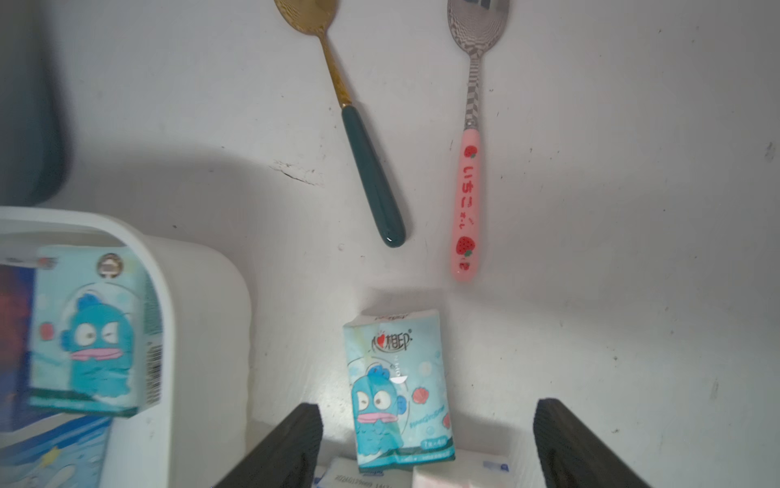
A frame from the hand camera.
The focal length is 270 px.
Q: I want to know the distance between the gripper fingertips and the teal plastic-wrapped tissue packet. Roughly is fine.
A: Estimated at 5 centimetres.
